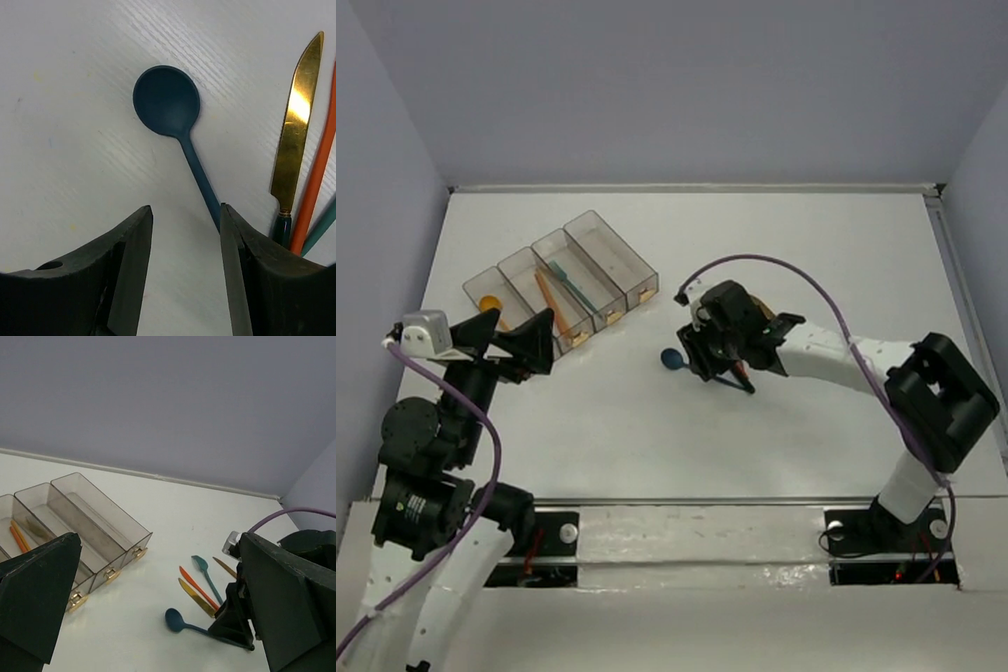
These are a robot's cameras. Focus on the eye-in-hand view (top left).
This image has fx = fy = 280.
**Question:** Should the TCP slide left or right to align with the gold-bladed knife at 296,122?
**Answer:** right

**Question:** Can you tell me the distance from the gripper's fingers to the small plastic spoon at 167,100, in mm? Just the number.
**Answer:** 72

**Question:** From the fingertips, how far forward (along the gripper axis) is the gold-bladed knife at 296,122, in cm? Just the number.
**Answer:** 5.9

